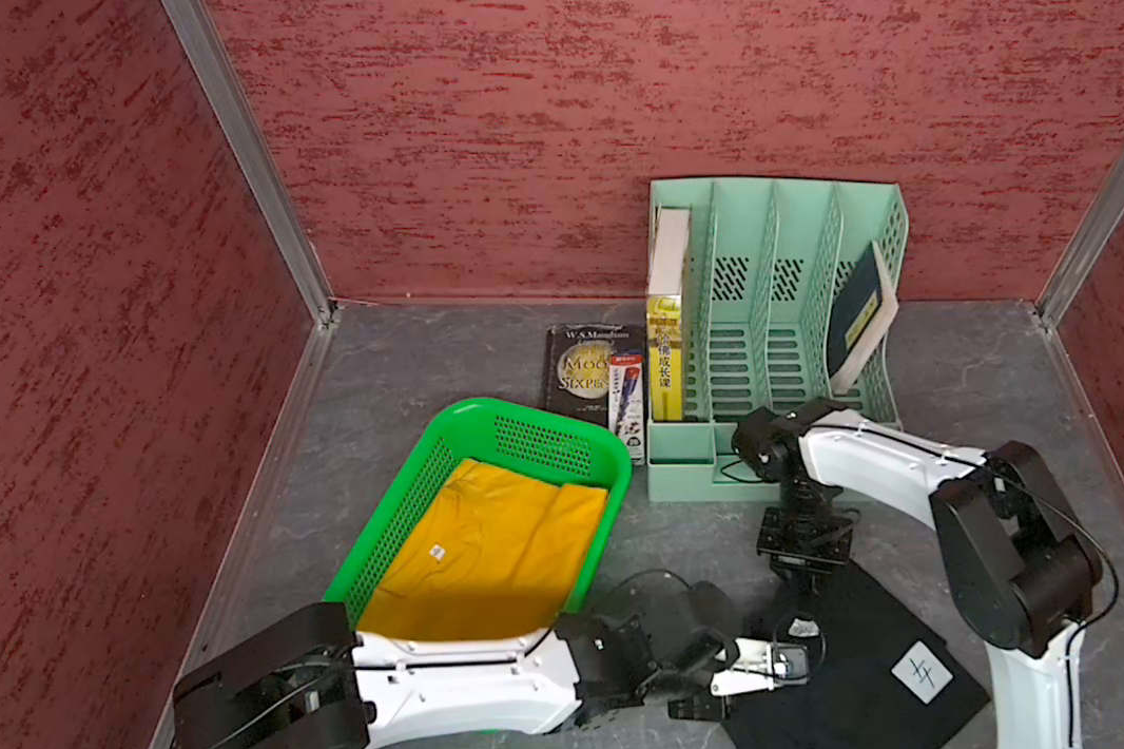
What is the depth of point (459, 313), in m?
1.216
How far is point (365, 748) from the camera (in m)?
0.428
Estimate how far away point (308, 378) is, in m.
1.188
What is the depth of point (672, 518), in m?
0.990
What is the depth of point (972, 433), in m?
1.087
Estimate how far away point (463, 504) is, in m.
0.956
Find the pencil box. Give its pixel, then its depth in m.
(626, 373), 1.093 m
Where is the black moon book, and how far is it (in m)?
(578, 353), 1.140 m
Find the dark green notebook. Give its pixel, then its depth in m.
(864, 306), 1.027 m
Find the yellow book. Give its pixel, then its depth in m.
(665, 292), 0.864 m
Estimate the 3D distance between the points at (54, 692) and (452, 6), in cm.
81.6
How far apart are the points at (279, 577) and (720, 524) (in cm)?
55.2
